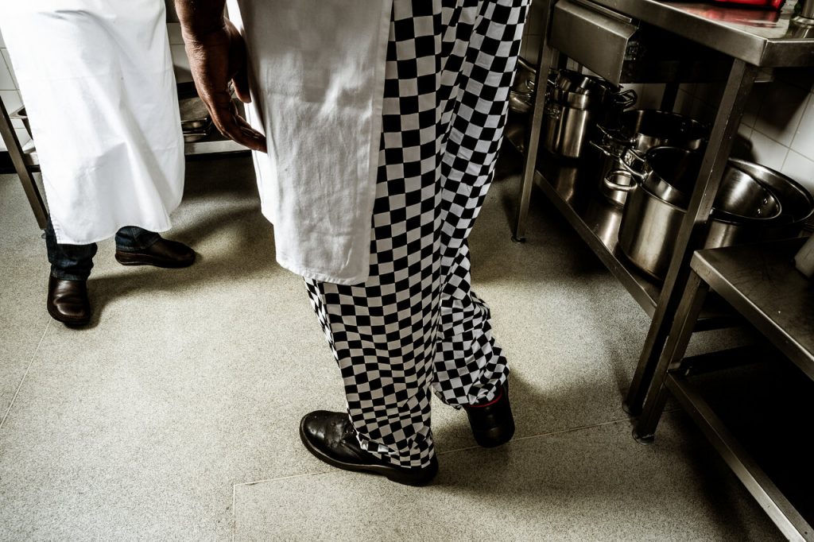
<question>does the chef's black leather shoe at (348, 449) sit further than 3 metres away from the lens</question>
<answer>No</answer>
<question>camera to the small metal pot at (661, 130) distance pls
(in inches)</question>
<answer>It's roughly 74.3 inches from the lens.</answer>
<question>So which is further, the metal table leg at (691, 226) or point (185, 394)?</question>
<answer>Probably point (185, 394).</answer>
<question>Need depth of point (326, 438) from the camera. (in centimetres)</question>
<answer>Close to 133.8 centimetres.</answer>
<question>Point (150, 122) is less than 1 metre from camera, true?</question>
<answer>No</answer>
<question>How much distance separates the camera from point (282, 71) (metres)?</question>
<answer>Close to 0.825 metres.</answer>
